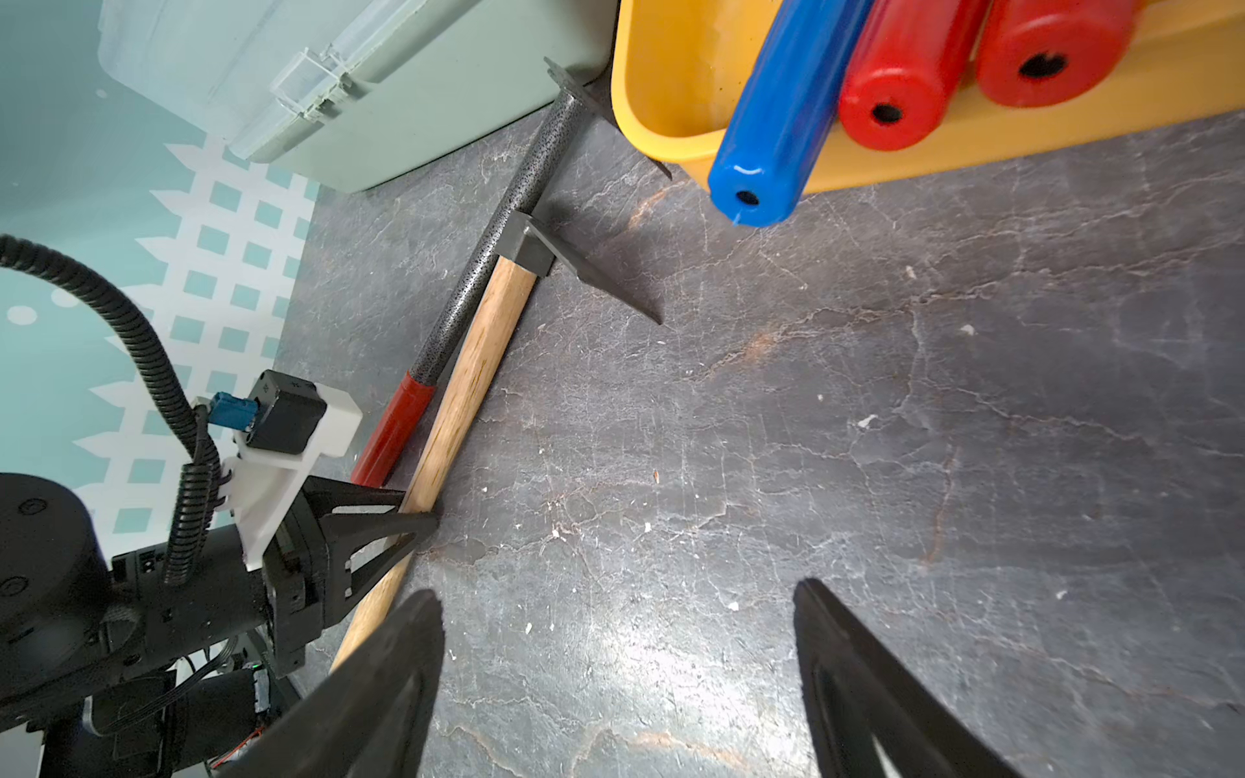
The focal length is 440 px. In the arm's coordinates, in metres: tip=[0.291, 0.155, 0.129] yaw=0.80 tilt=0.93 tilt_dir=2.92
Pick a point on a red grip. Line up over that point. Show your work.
Red grip: at (910, 60)
Spot straight below the gripper: (773, 572)
Gap right in the image ≈ 0.072 m
Gap up in the image ≈ 0.116 m
Image right, in the arm's axes = (cos(yaw), sin(yaw)) = (cos(0.80), sin(0.80)) = (0.697, 0.717)
Image up, in the arm's axes = (-sin(yaw), cos(yaw)) = (-0.717, 0.697)
Move = gap right × image right + gap up × image up = 0.072 × (0.697, 0.717) + 0.116 × (-0.717, 0.697) = (-0.033, 0.132) m
Target = tip + move = (0.291, 0.155) + (-0.033, 0.132) = (0.258, 0.287) m
Length of the move = √((-0.033)² + 0.132²) = 0.136 m
Lined up to begin with (within 0.02 m)? 0.136 ≥ 0.02, so no
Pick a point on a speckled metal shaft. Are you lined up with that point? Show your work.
Speckled metal shaft: at (568, 115)
Spot straight below the gripper: (773, 572)
Gap right in the image ≈ -0.104 m
Gap up in the image ≈ 0.267 m
Image right, in the arm's axes = (cos(yaw), sin(yaw)) = (cos(0.80), sin(0.80)) = (0.697, 0.717)
Image up, in the arm's axes = (-sin(yaw), cos(yaw)) = (-0.717, 0.697)
Move = gap right × image right + gap up × image up = -0.104 × (0.697, 0.717) + 0.267 × (-0.717, 0.697) = (-0.264, 0.112) m
Target = tip + move = (0.291, 0.155) + (-0.264, 0.112) = (0.027, 0.267) m
Length of the move = √((-0.264)² + 0.112²) = 0.287 m
Lined up (within 0.02 m)? 0.287 ≥ 0.02, so no
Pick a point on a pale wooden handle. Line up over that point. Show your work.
Pale wooden handle: at (512, 282)
Spot straight below the gripper: (773, 572)
Gap right in the image ≈ -0.150 m
Gap up in the image ≈ 0.163 m
Image right, in the arm's axes = (cos(yaw), sin(yaw)) = (cos(0.80), sin(0.80)) = (0.697, 0.717)
Image up, in the arm's axes = (-sin(yaw), cos(yaw)) = (-0.717, 0.697)
Move = gap right × image right + gap up × image up = -0.150 × (0.697, 0.717) + 0.163 × (-0.717, 0.697) = (-0.221, 0.006) m
Target = tip + move = (0.291, 0.155) + (-0.221, 0.006) = (0.070, 0.161) m
Length of the move = √((-0.221)² + 0.006²) = 0.221 m
Lined up to begin with (within 0.02 m)? 0.221 ≥ 0.02, so no
